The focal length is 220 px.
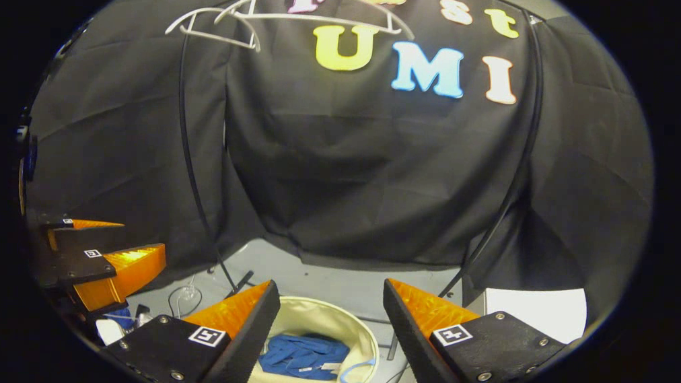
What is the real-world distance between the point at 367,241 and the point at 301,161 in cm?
63.4

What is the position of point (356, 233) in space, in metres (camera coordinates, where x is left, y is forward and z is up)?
(-0.091, 1.197, -0.268)

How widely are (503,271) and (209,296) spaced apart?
1768 mm

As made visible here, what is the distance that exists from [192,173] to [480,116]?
4.144 feet

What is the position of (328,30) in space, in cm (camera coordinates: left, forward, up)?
(4.8, 75.3, 87.0)

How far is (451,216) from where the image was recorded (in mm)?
1087

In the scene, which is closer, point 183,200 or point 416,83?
point 416,83

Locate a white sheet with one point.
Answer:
[535, 308]

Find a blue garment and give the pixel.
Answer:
(304,353)

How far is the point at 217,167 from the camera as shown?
0.999 m

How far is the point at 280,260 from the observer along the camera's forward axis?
129.4 centimetres

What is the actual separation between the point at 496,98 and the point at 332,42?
867 mm

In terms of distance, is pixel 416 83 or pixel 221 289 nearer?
pixel 416 83

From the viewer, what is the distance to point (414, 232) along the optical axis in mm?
1156

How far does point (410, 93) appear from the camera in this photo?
86.8cm

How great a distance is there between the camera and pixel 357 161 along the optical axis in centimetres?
102.5

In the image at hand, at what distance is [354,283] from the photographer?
1162 millimetres

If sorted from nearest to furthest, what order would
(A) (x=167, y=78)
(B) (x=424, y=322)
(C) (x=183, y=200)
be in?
(B) (x=424, y=322) < (A) (x=167, y=78) < (C) (x=183, y=200)

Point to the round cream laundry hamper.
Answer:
[324, 311]

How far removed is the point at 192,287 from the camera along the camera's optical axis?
1.022 meters
